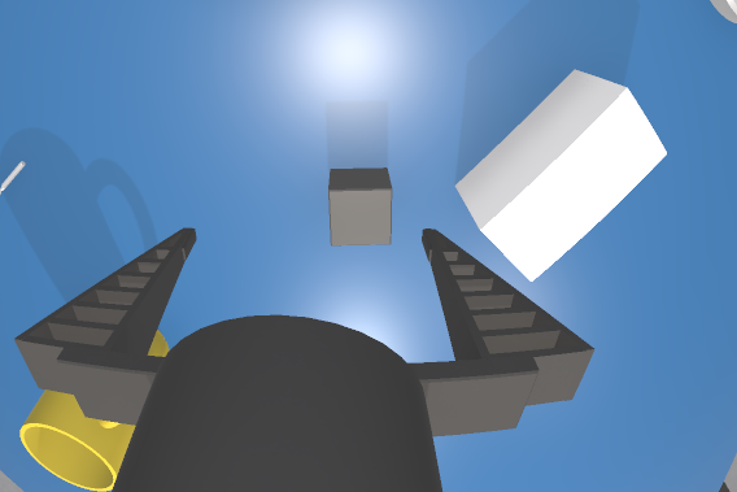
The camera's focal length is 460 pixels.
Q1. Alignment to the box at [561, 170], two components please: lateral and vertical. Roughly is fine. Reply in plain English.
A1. The in-plane displacement between the gripper axis and the box at [561, 170] amounts to 0.11 m to the right and 0.01 m up.

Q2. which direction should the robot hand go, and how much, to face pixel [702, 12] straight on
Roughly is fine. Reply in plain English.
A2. The in-plane displacement between the gripper axis and pixel [702, 12] amounts to 0.24 m to the right and 0.10 m up.

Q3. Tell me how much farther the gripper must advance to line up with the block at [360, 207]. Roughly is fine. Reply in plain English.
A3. Ignoring sideways offset, the block at [360, 207] is ahead of the fingertips along the approach axis by 0.06 m.

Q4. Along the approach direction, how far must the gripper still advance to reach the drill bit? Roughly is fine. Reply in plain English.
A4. Moving straight along its axis, the tool tip reaches the level of the drill bit after 0.10 m.

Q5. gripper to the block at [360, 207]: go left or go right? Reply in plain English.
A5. The block at [360, 207] is positioned to the gripper's right.

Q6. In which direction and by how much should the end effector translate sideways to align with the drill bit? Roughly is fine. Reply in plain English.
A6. Relative to the jaws, the side-to-side position of the drill bit is 0.22 m to the left.

